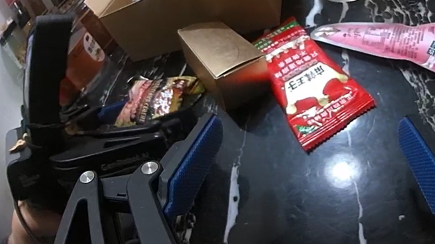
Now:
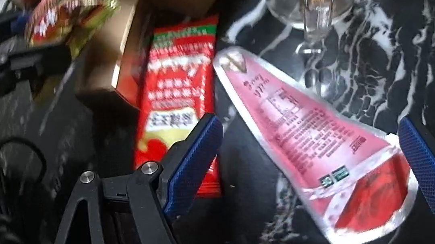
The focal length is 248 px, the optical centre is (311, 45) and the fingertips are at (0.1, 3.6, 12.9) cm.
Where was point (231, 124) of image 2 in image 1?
[350, 62]
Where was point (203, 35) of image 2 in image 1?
[292, 27]
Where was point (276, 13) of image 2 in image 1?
out of view
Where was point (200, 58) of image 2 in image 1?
[301, 38]
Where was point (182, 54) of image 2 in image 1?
[285, 42]
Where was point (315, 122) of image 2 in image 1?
[401, 30]
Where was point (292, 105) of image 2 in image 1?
[382, 29]
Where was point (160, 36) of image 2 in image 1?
[258, 43]
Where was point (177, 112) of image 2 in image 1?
[308, 71]
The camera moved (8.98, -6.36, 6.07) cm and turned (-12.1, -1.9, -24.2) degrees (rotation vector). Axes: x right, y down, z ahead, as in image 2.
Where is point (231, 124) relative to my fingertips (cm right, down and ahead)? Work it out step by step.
In image 1: (350, 62)
Lens distortion: small
With the camera's turn undone = (350, 62) rotated by (12.1, 1.9, 24.2) degrees = (359, 27)
Disparity in x = 359 - 231 = 128 px
Pixels from centre = 359 - 311 = 48 px
Depth = (focal length * move right - pixels from centre * move ahead) / disparity = (248 * 8.98 - 48 * 6.07) / 128 = (2227.04 - 291.36) / 128 = 1935.68 / 128 = 15.1 cm
Right of the camera: about -5.2 cm
Down from the camera: about 5.2 cm
From the fingertips = (right, down, depth) - fingertips = (-5.2, 5.2, 15.1) - (0.1, 3.6, 12.9) = (-5.3, 1.6, 2.2) cm
Is that point where the fingertips would close? no
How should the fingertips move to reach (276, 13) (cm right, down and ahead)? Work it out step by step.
In image 1: out of view, so can't triangulate
Estimated depth: about 18.6 cm
Right of the camera = (x - centre x) * depth / focal length = (276 - 311) * 18.6 / 248 = -2.6 cm
Down from the camera = (y - centre y) * depth / focal length = (13 - 45) * 18.6 / 248 = -2.4 cm
From the fingertips = (right, down, depth) - fingertips = (-2.6, -2.4, 18.6) - (0.1, 3.6, 12.9) = (-2.7, -6.0, 5.7) cm
Is that point where the fingertips would close? no
